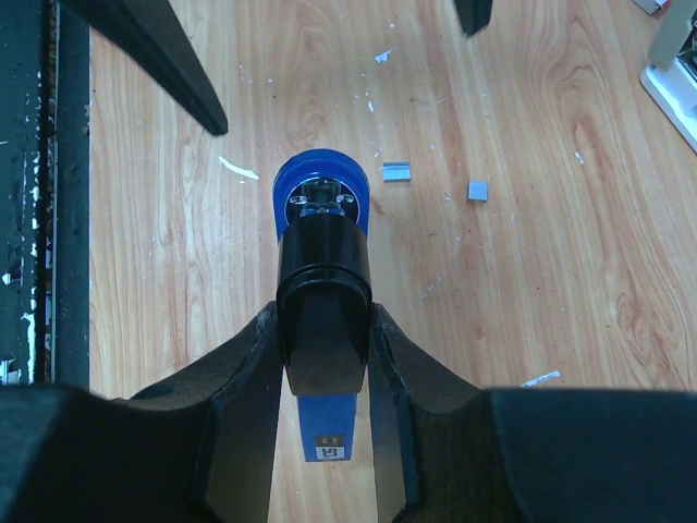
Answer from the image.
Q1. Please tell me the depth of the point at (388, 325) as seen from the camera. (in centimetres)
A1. Depth: 12.0cm.

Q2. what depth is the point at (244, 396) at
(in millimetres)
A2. It's roughly 79mm from the lens.

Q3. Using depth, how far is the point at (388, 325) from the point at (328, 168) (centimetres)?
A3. Roughly 6.3cm in a straight line.

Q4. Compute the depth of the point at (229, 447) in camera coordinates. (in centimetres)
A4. Around 6.8cm.

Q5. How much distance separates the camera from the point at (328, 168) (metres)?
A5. The camera is 0.151m from the point at (328, 168).

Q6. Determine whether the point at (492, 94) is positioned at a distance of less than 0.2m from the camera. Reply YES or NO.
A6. NO.

